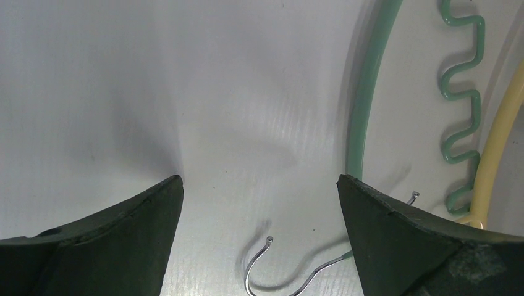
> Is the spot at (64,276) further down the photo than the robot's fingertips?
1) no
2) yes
2
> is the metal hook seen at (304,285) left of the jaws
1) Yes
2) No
2
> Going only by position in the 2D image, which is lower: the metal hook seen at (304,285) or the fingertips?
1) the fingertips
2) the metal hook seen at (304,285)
2
